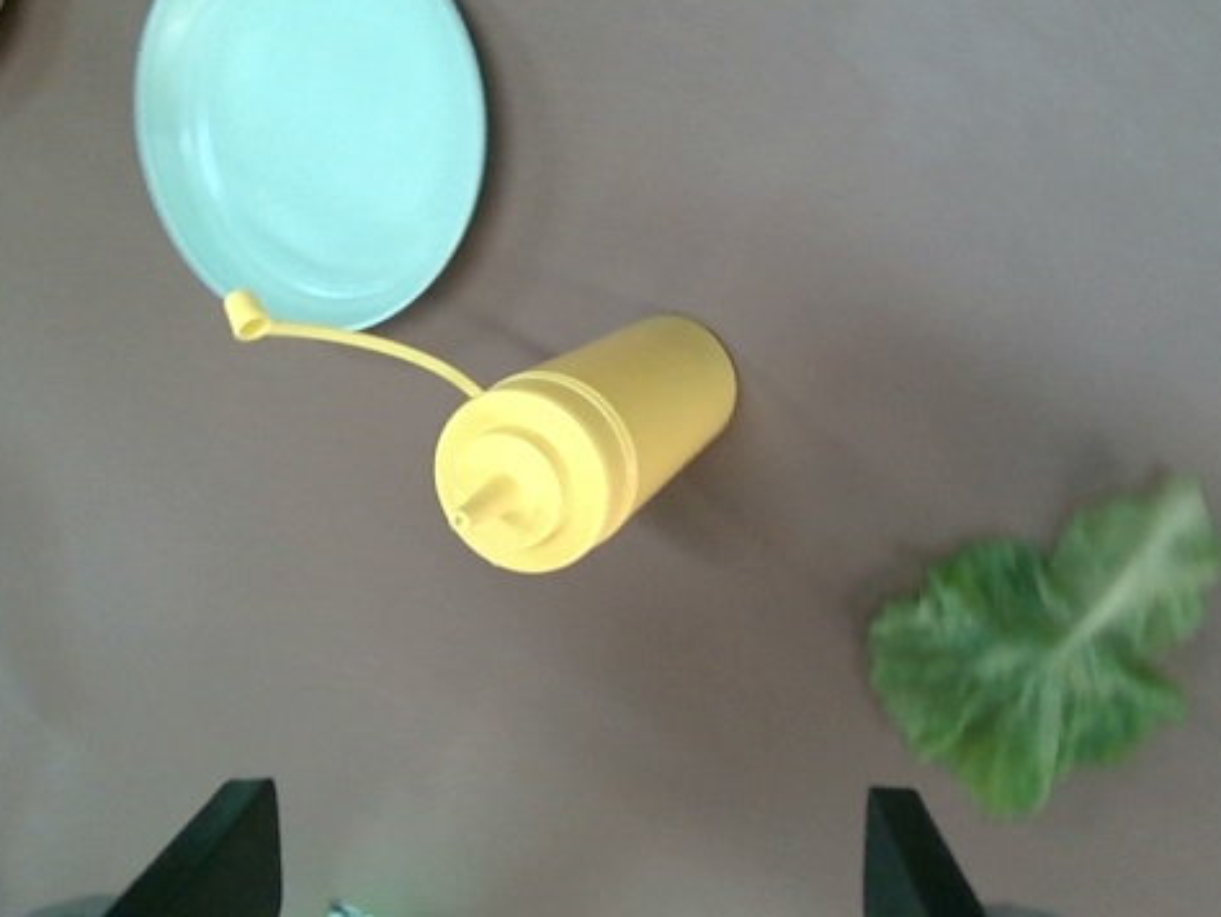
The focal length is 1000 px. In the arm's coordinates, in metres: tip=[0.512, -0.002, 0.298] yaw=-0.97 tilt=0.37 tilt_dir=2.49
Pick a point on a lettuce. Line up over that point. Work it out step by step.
Lettuce: at (1054, 650)
Spot straight below the gripper: (855, 433)
Error right in the image ≈ 0.089 m
Error up in the image ≈ -0.084 m
Image right, in the arm's axes = (cos(yaw), sin(yaw)) = (cos(-0.97), sin(-0.97)) = (0.565, -0.825)
Image up, in the arm's axes = (-sin(yaw), cos(yaw)) = (0.825, 0.565)
Move = error right × image right + error up × image up = 0.089 × (0.565, -0.825) + (-0.084) × (0.825, 0.565) = (-0.019, -0.121) m
Target = tip + move = (0.512, -0.002) + (-0.019, -0.121) = (0.493, -0.123) m
Distance to move = √((-0.019)² + (-0.121)²) = 0.122 m
Already lined up (within 0.02 m)? 0.122 ≥ 0.02, so no
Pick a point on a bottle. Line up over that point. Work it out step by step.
Bottle: at (591, 444)
Spot straight below the gripper: (855, 433)
Error right in the image ≈ -0.058 m
Error up in the image ≈ 0.027 m
Image right, in the arm's axes = (cos(yaw), sin(yaw)) = (cos(-0.97), sin(-0.97)) = (0.565, -0.825)
Image up, in the arm's axes = (-sin(yaw), cos(yaw)) = (0.825, 0.565)
Move = error right × image right + error up × image up = -0.058 × (0.565, -0.825) + 0.027 × (0.825, 0.565) = (-0.010, 0.063) m
Target = tip + move = (0.512, -0.002) + (-0.010, 0.063) = (0.502, 0.061) m
Distance to move = √((-0.010)² + 0.063²) = 0.064 m
Already lined up (within 0.02 m)? 0.064 ≥ 0.02, so no
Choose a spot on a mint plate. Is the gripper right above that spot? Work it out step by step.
Mint plate: at (312, 109)
Spot straight below the gripper: (855, 433)
Error right in the image ≈ -0.269 m
Error up in the image ≈ 0.148 m
Image right, in the arm's axes = (cos(yaw), sin(yaw)) = (cos(-0.97), sin(-0.97)) = (0.565, -0.825)
Image up, in the arm's axes = (-sin(yaw), cos(yaw)) = (0.825, 0.565)
Move = error right × image right + error up × image up = -0.269 × (0.565, -0.825) + 0.148 × (0.825, 0.565) = (-0.030, 0.306) m
Target = tip + move = (0.512, -0.002) + (-0.030, 0.306) = (0.482, 0.304) m
Distance to move = √((-0.030)² + 0.306²) = 0.307 m
Lined up (within 0.02 m)? 0.307 ≥ 0.02, so no
